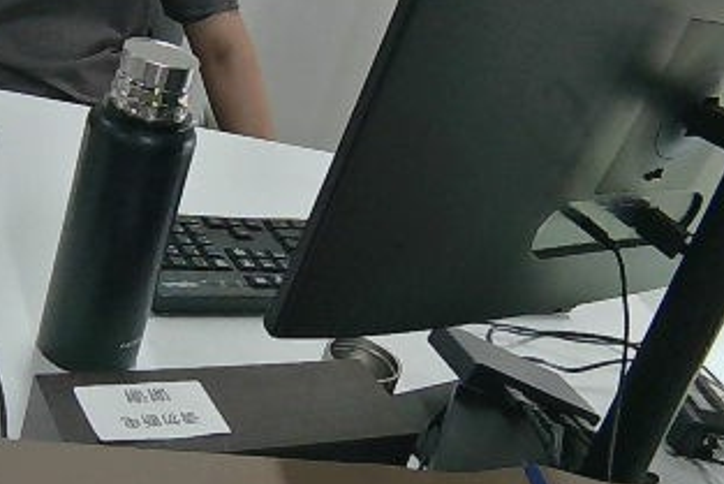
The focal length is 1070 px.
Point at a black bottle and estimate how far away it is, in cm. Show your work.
Pixel: (135, 160)
Endpoints: (71, 194), (172, 220)
Apparent span = sqrt((172 - 71)**2 + (220 - 194)**2) = 104 px
Physical span ~ 6.6 cm
Distance from the camera = focal length * physical span / apparent span = 1070 * 6.6 / 104 = 67.9 cm
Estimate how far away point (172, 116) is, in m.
0.669
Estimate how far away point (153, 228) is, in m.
0.693
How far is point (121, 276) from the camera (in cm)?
70.1
